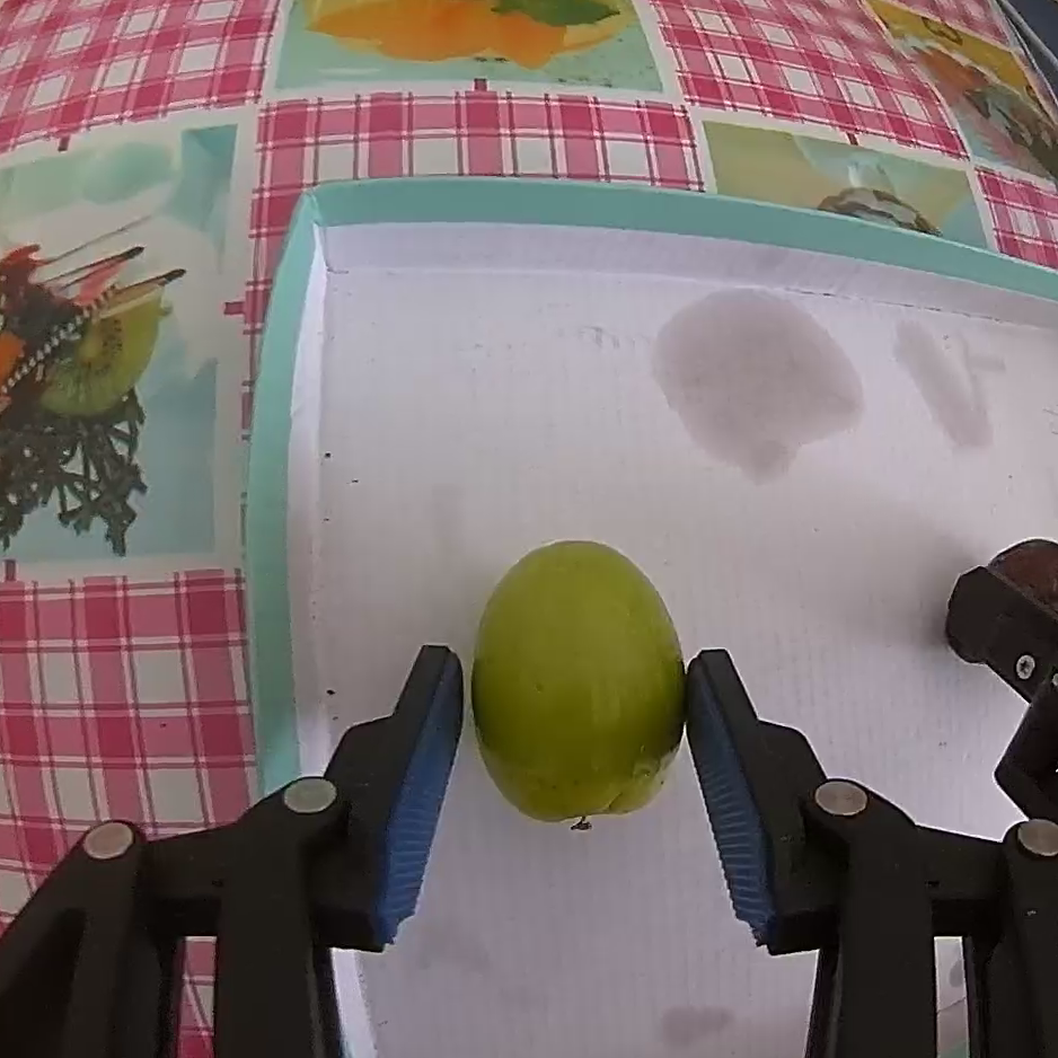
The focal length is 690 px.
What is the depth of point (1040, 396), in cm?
19.5
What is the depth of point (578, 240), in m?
0.153
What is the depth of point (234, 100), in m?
0.152
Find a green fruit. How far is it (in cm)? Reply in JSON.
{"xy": [576, 653], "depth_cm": 10.4}
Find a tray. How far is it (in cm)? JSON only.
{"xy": [470, 353], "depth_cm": 15.3}
